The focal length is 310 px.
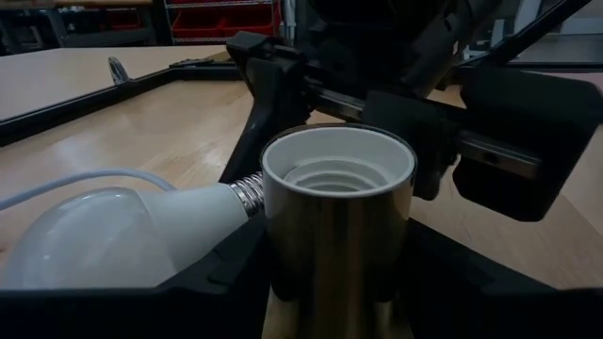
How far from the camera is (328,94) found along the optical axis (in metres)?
0.162

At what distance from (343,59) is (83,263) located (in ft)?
0.467

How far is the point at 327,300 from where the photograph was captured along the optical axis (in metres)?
0.082

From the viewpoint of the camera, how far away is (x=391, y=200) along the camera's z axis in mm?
73

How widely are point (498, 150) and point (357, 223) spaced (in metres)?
0.085

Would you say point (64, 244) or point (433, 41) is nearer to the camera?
point (64, 244)

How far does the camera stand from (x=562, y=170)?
0.369 feet

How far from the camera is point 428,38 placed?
139mm

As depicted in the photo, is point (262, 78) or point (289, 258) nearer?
point (289, 258)

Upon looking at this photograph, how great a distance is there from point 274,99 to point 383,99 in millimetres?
54

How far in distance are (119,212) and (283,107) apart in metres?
0.085

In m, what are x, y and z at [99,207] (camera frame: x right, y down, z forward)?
(-0.076, 0.013, 0.112)

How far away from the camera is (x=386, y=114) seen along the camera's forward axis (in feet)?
0.407

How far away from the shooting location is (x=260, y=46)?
0.531 feet

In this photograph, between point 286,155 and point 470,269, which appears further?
point 286,155

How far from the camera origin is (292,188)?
0.072 meters

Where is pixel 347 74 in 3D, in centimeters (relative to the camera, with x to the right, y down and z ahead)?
(2.3, -5.1, 16.1)

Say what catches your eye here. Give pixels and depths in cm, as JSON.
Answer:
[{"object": "socket", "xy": [339, 217], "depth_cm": 7.1}]
